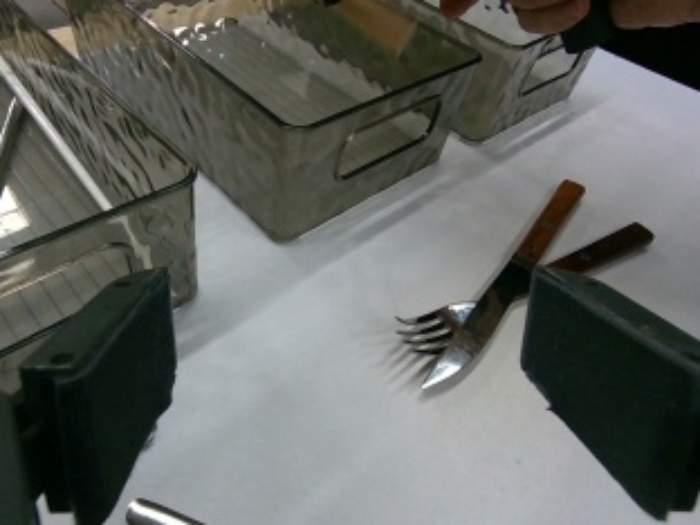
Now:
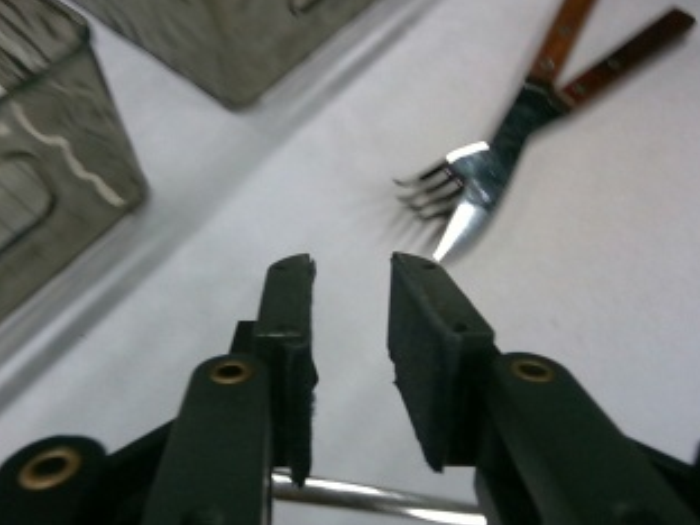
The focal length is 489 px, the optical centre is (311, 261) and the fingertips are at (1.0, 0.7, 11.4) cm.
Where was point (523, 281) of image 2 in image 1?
[495, 420]
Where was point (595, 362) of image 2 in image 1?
[551, 503]
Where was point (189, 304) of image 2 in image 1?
[212, 388]
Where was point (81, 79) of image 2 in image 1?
[172, 202]
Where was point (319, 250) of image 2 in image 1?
[326, 364]
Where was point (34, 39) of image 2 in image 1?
[146, 168]
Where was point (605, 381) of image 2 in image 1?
[558, 522]
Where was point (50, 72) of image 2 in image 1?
[154, 195]
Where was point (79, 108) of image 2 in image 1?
[164, 223]
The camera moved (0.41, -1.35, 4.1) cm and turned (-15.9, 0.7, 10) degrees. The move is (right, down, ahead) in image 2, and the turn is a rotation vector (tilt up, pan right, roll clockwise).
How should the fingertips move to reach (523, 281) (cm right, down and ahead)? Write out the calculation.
Same point in image 1: (495, 420)
Lens distortion: small
Without the rotation = (495, 420) rotated by (15.9, -0.7, -10) degrees = (493, 248)
Disparity in y = 248 - 281 = -33 px
Pixels from centre = 248 - 261 = -13 px
Depth = (focal length · move down - pixels from centre · move ahead) / disparity = (489 · (-1.35) - (-13) · 4.1) / (-33) = (-660.15 - (-53.3)) / (-33) = -606.85 / (-33) = 18.4 cm
Right of the camera = (x - centre x) · depth / focal length = (523 - 311) · 18.4 / 489 = 8.0 cm
Down from the camera = (y - centre y) · depth / focal length = (281 - 261) · 18.4 / 489 = 0.8 cm
Offset = (right, down, depth) - fingertips = (8.0, 0.8, 18.4) - (1.0, 0.7, 11.4) = (7.0, 0.1, 7.0) cm
If I closed now, would that point be between the fingertips? no
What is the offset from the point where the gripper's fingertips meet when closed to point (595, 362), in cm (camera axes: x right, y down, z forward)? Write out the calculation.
Same point in image 1: (551, 503)
Lens distortion: small
Without the rotation = (551, 503) rotated by (15.9, -0.7, -10) degrees = (549, 311)
Disparity in y = 311 - 362 = -51 px
Pixels from centre = 311 - 261 = 50 px
Depth = (focal length · move down - pixels from centre · move ahead) / disparity = (489 · (-1.35) - 50 · 4.1) / (-51) = (-660.15 - 205) / (-51) = -865.15 / (-51) = 17.0 cm
Right of the camera ≈ 10.0 cm
Down from the camera ≈ 3.6 cm
Offset = (right, down, depth) - fingertips = (10.0, 3.6, 17.0) - (1.0, 0.7, 11.4) = (9.0, 2.9, 5.6) cm
If I closed now, would that point be between the fingertips? no
